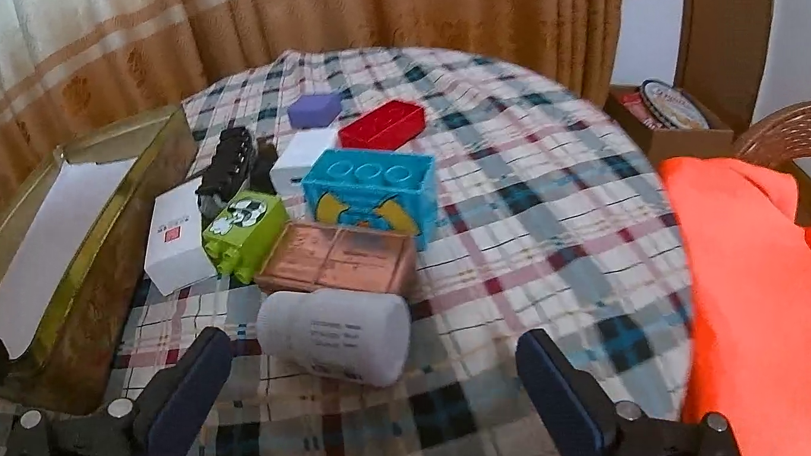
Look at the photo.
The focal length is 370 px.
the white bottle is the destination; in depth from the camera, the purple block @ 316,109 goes closer
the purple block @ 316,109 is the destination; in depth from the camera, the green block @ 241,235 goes farther
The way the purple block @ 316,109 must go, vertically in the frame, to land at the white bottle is down.
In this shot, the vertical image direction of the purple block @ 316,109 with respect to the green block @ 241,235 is up.
